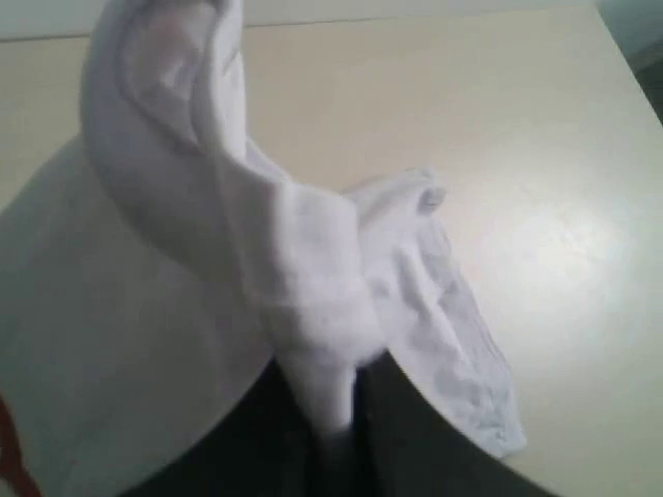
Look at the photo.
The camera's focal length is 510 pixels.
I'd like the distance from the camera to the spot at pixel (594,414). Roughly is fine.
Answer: 46cm or so.
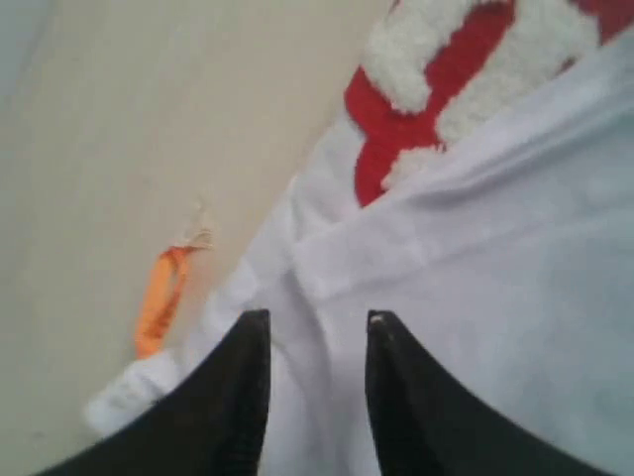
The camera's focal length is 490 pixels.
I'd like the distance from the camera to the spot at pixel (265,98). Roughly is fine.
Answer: 20cm or so.
